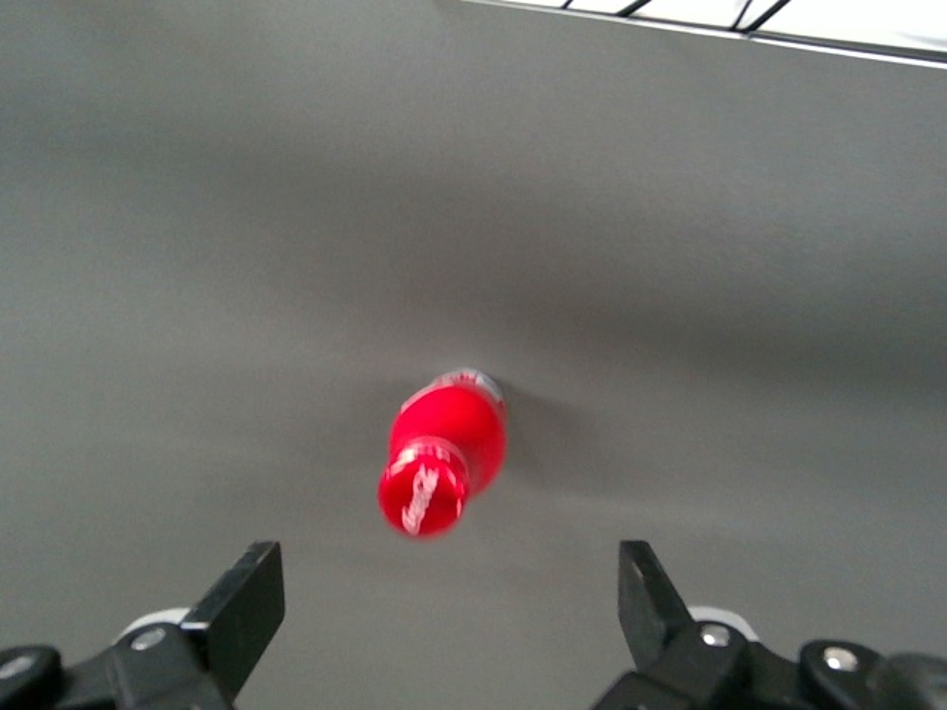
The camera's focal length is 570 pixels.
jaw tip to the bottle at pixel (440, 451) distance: 4.6 cm
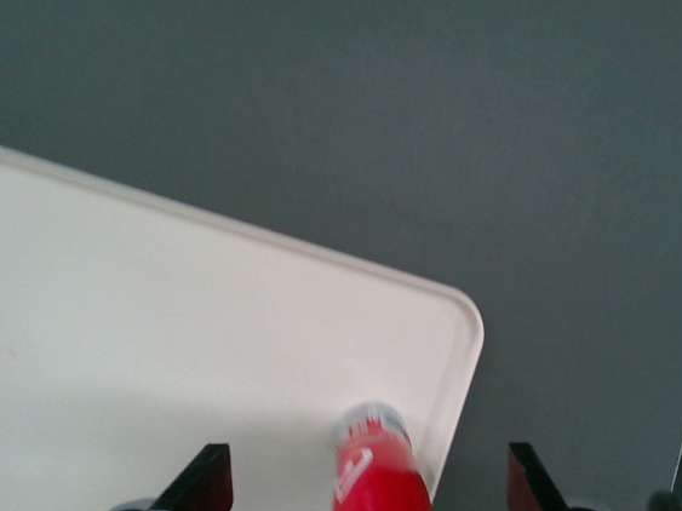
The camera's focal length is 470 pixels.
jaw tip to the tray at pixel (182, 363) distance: 20.8 cm
